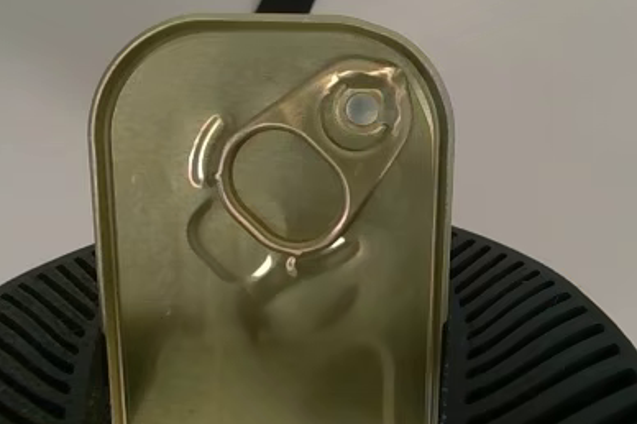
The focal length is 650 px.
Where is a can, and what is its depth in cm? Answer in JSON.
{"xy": [271, 152], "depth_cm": 9.0}
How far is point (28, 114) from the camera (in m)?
0.28
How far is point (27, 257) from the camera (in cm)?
27.3
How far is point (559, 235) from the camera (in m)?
0.36
